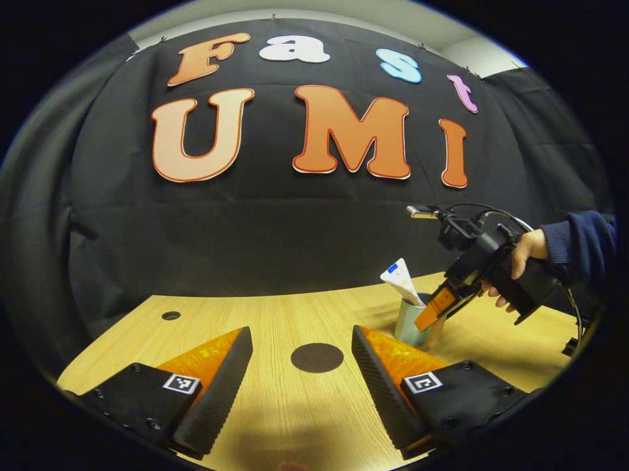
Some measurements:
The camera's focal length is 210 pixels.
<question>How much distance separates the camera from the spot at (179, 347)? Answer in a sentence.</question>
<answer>From the viewpoint of this photo, the spot at (179, 347) is 31.3 centimetres away.</answer>
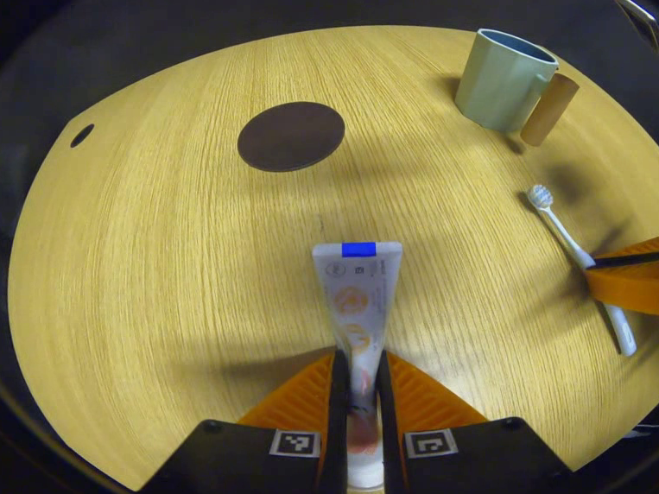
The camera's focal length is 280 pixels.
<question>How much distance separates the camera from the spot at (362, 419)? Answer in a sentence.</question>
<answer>From the viewpoint of this photo, the spot at (362, 419) is 10.5 centimetres away.</answer>
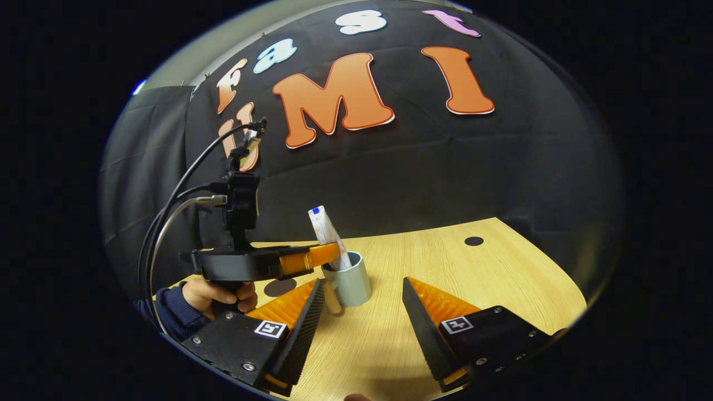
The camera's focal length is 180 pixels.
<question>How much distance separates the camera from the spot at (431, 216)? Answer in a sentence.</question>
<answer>From the viewpoint of this photo, the spot at (431, 216) is 53.0 centimetres away.</answer>
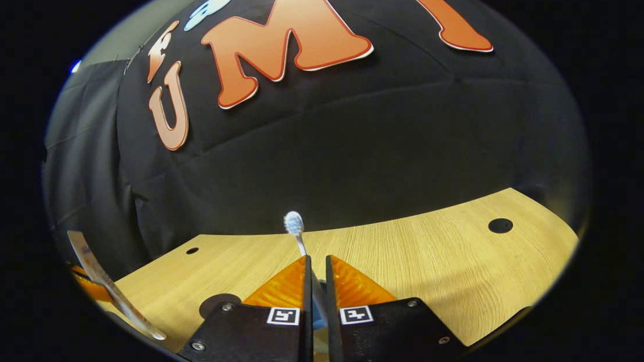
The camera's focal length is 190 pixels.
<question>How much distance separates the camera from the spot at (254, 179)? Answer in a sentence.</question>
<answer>From the viewpoint of this photo, the spot at (254, 179) is 44.4 centimetres away.</answer>
